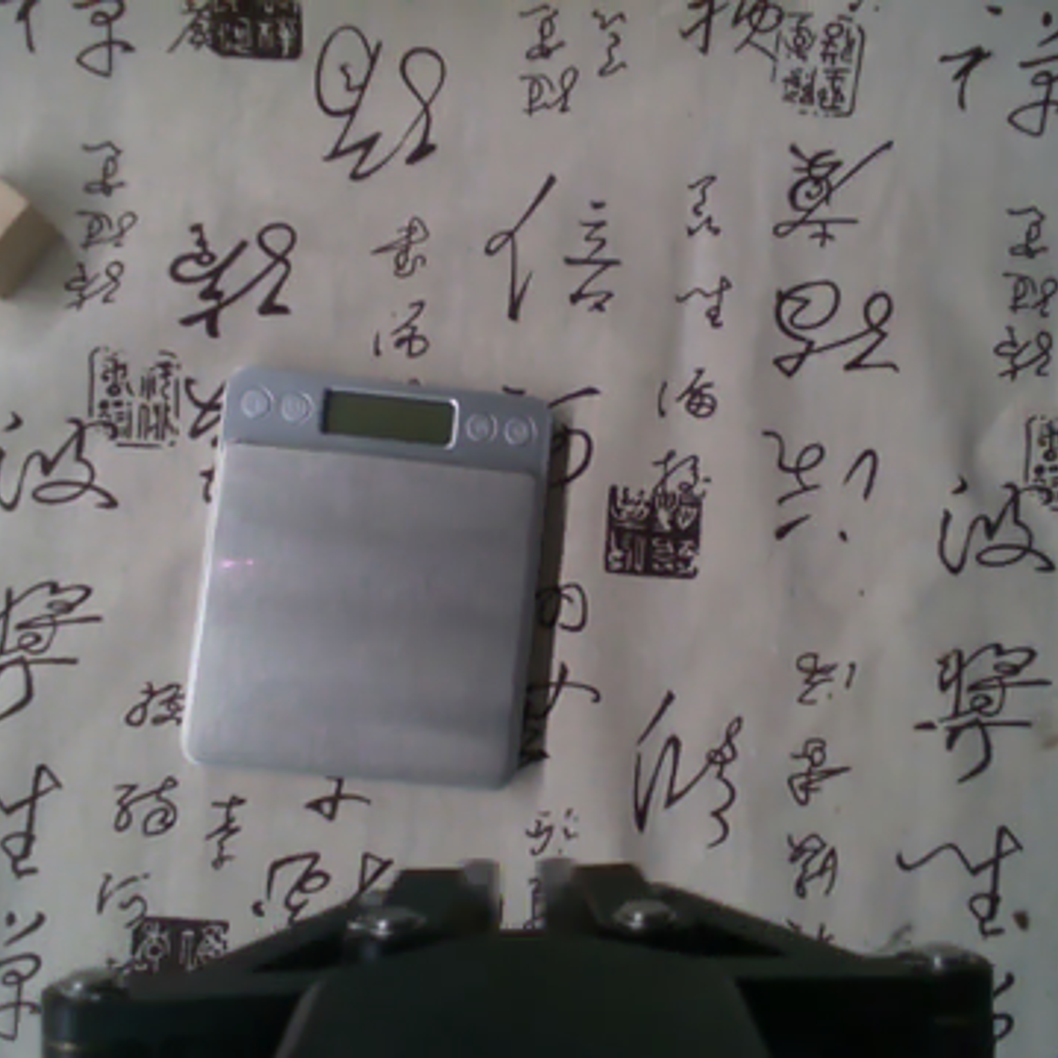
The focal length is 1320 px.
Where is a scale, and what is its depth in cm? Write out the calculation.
Location: (380, 474)
Endpoints: (347, 773), (390, 384)
Size in the image = sqrt((390 - 347)^2 + (773 - 384)^2) = 391 px
Physical size: about 12.4 cm
Distance from the camera = focal length * physical size / size in the image = 1320 * 12.4 / 391 = 41.9 cm
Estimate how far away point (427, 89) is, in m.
0.444
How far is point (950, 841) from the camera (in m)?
0.426
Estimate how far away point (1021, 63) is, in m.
0.444
